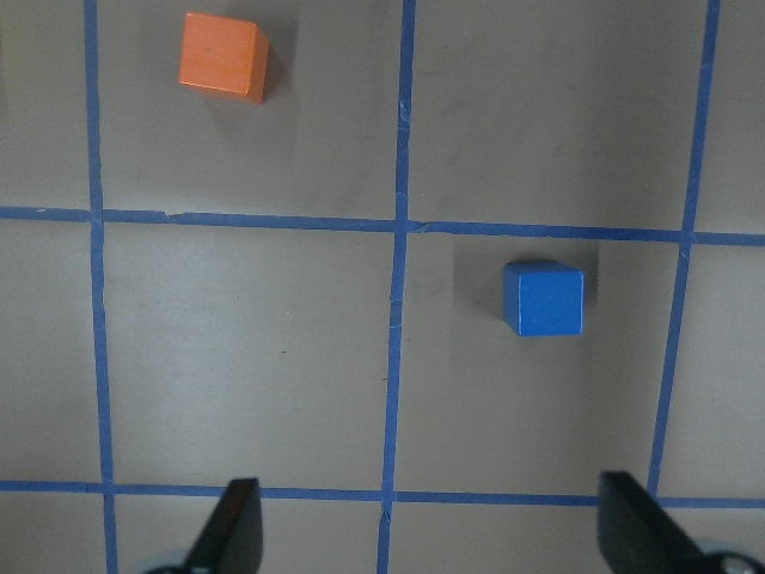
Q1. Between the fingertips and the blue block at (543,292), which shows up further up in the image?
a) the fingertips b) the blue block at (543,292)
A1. b) the blue block at (543,292)

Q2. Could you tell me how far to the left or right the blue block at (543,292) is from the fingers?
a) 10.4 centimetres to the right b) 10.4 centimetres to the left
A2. a) 10.4 centimetres to the right

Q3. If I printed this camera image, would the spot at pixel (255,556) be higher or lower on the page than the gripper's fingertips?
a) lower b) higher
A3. a) lower

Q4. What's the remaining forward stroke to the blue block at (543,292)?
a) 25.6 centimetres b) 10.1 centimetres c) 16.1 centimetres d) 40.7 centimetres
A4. a) 25.6 centimetres

